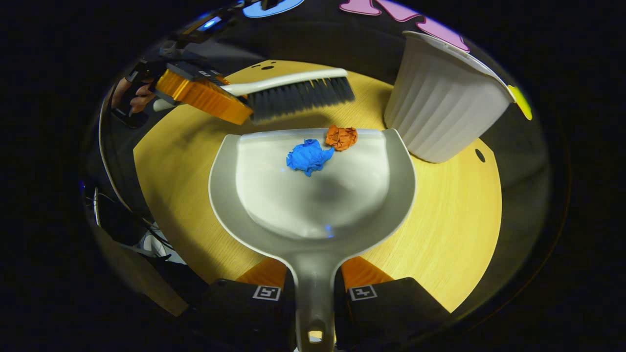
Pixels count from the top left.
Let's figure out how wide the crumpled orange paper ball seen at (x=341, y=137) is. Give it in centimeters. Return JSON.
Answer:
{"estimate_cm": 3.7}
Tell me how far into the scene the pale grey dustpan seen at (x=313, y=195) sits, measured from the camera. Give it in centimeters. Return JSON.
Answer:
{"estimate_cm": 17.1}
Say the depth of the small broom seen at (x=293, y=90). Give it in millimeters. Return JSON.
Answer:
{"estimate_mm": 151}
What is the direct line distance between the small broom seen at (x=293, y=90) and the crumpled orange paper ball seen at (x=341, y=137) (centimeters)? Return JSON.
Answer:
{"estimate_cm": 8.5}
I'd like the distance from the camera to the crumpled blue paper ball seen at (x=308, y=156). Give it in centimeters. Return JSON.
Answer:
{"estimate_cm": 17.4}
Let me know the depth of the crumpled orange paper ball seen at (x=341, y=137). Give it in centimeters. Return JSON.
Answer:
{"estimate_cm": 17.5}
